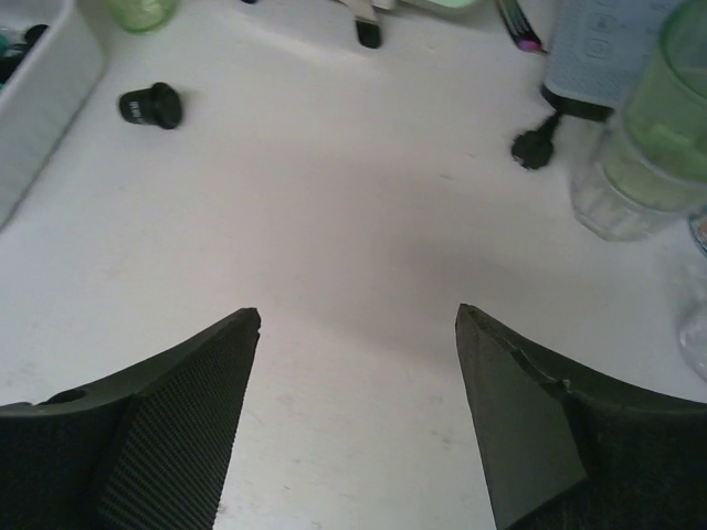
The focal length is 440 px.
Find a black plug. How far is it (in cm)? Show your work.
Pixel: (531, 149)
Opposite edges: (535, 130), (552, 157)
Span in the image = √((552 − 535)² + (157 − 130)²) = 32 px
True span ≈ 2.3 cm
Distance = focal length × true span ÷ span in the image = 440 × 2.3 ÷ 32 = 31.6 cm
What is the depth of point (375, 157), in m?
0.341
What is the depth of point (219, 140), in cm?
35.5
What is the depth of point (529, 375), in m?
0.087
